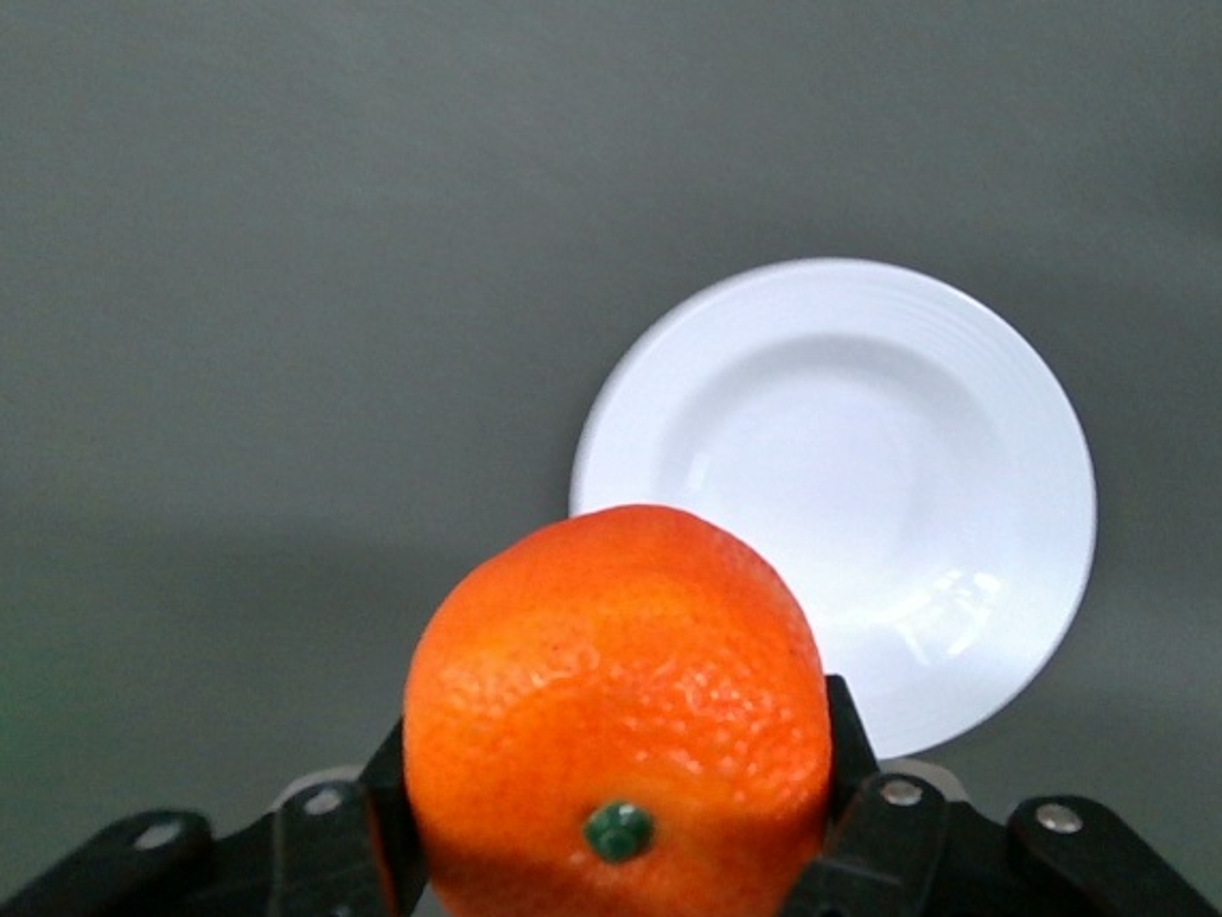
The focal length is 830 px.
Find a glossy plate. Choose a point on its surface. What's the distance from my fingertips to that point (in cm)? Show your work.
Where the fingertips would meet: at (638, 749), depth ≈ 16.4 cm
Glossy plate: at (842, 411), depth ≈ 37.1 cm
Forward = object depth − fingertip depth = 37.1 − 16.4 = 20.7 cm
Right of the fingertips ≈ 7.9 cm
Down from the fingertips ≈ -7.3 cm
Straight-line distance = √(forward² + right² + down²) = √(20.7² + 7.9² + (-7.3)²) = 23.3 cm
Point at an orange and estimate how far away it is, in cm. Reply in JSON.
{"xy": [620, 732], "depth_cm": 10.7}
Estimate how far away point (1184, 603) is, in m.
0.377
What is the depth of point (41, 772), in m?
0.430
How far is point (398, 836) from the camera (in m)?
0.121
